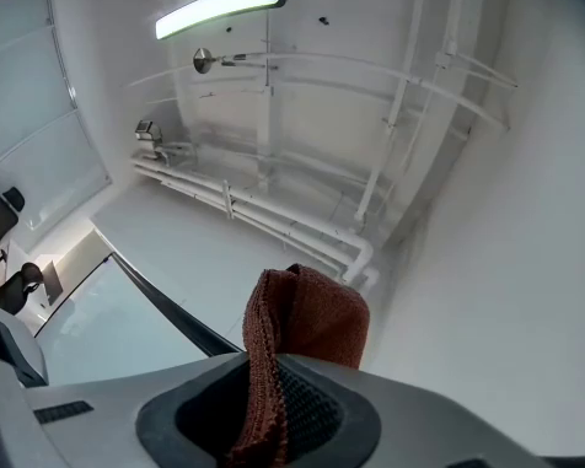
How much more distant from the viewpoint is the spot at (256, 154) than the cloth at (296, 318)?
Answer: about 2.29 meters
In this picture, how far from the camera is the spot at (140, 193)?
Answer: about 2.27 meters
What's the camera depth reading for the spot at (280, 290)?
Answer: about 0.12 meters
Checking: how far is the spot at (256, 186) from my camera right now?
Answer: about 2.39 meters
